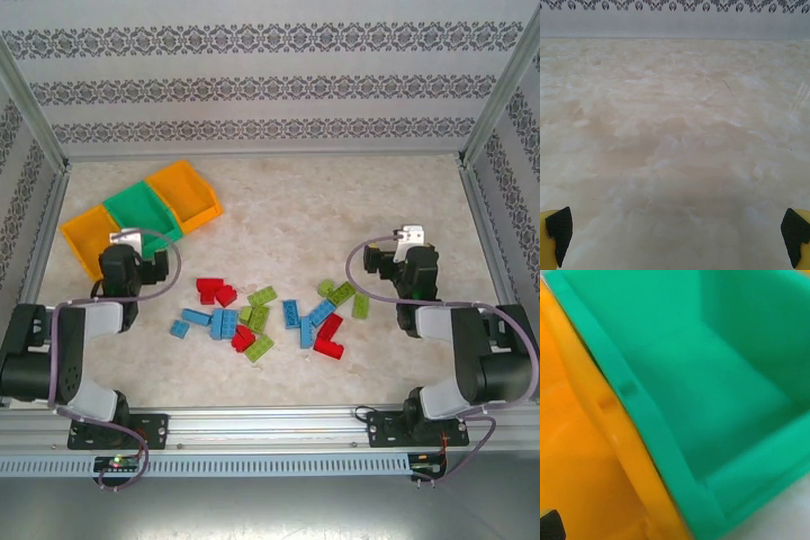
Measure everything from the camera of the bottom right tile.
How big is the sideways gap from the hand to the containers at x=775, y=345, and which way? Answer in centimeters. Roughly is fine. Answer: About 5 centimeters right.
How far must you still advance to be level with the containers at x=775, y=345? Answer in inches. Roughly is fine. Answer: 5 inches more.
